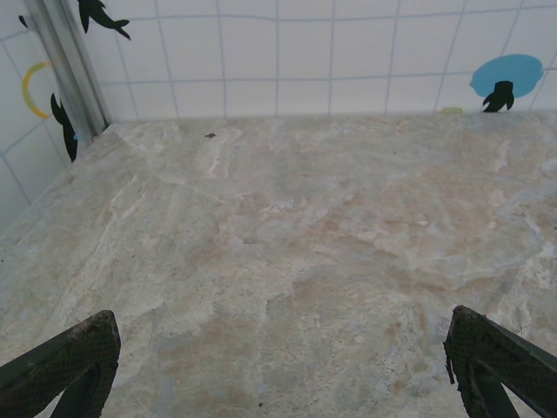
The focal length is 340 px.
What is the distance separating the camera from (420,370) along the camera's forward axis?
0.610ft

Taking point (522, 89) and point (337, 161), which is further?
point (522, 89)

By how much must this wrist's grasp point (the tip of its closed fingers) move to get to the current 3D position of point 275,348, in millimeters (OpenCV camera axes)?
(-3, 48, 104)

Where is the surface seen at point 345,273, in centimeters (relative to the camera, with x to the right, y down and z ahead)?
(4.8, 4.5, 24.1)

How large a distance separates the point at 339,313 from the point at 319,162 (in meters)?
0.183

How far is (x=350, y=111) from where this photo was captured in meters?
0.488

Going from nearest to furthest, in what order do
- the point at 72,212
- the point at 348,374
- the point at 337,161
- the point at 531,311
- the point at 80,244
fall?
the point at 348,374
the point at 531,311
the point at 80,244
the point at 72,212
the point at 337,161

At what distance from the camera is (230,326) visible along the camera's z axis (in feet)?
0.699

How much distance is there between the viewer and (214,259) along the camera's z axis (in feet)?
0.849

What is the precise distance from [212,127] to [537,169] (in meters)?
0.360

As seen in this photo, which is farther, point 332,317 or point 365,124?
point 365,124

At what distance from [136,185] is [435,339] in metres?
0.293

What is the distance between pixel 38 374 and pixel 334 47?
45.9 centimetres

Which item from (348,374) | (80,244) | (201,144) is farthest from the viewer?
(201,144)

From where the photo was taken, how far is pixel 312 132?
41.1cm

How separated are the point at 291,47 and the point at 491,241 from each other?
0.329 meters

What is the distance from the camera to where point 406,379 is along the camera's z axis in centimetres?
18.2

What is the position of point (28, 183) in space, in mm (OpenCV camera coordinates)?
(-289, -32, 391)

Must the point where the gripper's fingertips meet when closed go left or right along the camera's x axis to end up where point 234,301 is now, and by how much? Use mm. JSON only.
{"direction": "left", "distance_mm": 30}

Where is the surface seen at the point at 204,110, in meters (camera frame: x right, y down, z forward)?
(-0.107, -0.146, 0.495)

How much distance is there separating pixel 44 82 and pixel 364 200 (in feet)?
1.345

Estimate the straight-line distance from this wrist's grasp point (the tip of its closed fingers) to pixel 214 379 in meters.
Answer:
0.116

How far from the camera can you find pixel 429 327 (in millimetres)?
206

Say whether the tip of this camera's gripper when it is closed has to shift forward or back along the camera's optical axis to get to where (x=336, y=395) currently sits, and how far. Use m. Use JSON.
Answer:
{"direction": "forward", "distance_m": 0.082}

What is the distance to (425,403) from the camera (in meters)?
0.172

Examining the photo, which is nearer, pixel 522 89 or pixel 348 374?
pixel 348 374

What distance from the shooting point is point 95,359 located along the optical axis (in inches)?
3.30
